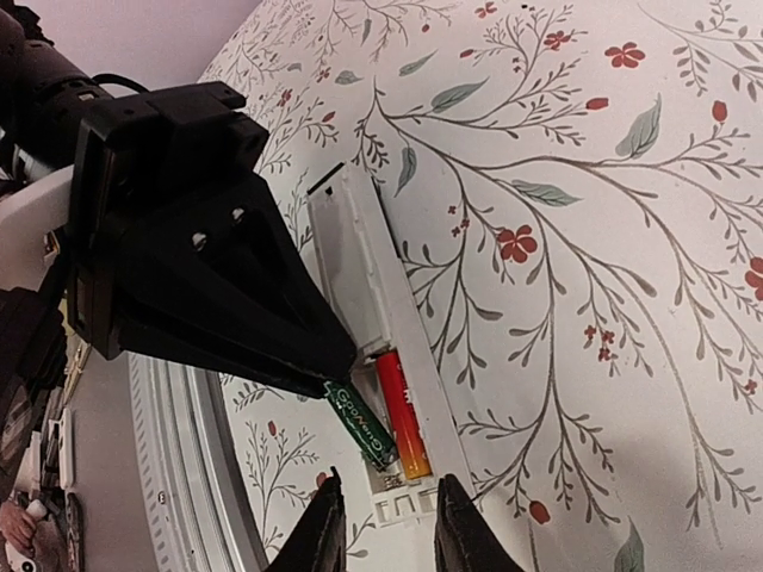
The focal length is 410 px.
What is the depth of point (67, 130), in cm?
10.5
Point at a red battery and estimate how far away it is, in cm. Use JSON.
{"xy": [390, 374], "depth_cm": 13.2}
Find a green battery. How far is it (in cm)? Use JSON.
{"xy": [364, 426], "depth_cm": 12.6}
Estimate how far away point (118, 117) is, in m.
0.08
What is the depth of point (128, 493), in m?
0.29
